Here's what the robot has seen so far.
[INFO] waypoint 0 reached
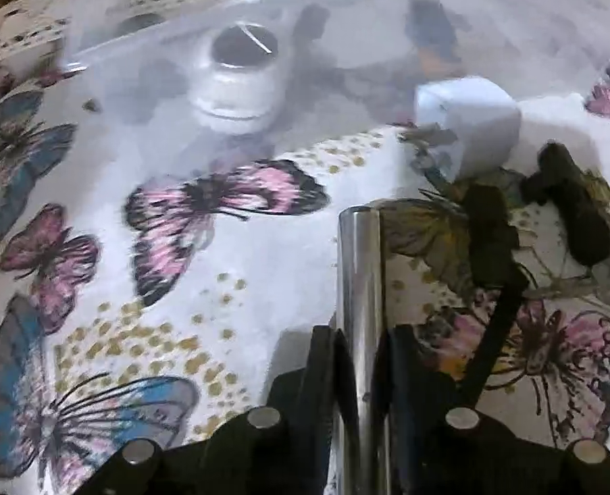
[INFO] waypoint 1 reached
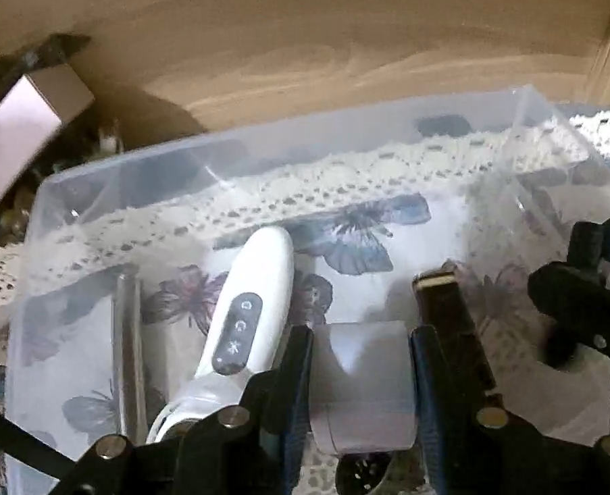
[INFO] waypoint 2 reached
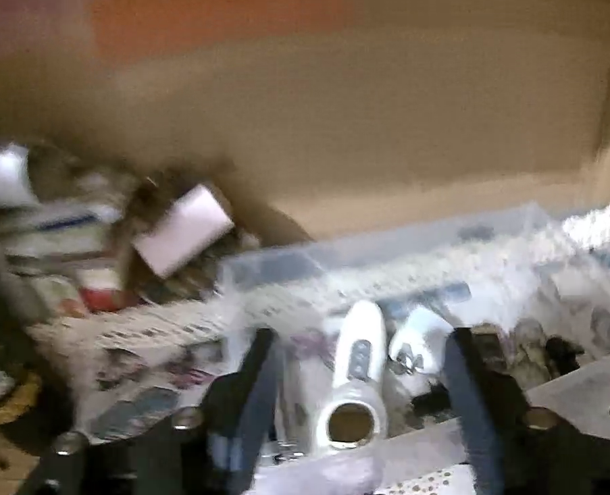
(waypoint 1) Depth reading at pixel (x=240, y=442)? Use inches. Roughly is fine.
3 inches.
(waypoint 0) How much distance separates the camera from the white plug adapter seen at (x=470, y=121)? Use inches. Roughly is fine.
5 inches.
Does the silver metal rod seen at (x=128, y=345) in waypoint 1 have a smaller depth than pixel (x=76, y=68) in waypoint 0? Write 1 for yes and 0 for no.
0
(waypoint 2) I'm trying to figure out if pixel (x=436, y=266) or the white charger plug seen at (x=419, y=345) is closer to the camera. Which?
The white charger plug seen at (x=419, y=345).
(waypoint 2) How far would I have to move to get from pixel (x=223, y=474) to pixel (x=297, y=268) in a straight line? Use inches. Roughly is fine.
9 inches.
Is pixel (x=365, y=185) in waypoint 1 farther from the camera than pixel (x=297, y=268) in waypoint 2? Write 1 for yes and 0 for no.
0
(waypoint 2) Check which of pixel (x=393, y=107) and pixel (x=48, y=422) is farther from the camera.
Pixel (x=393, y=107).
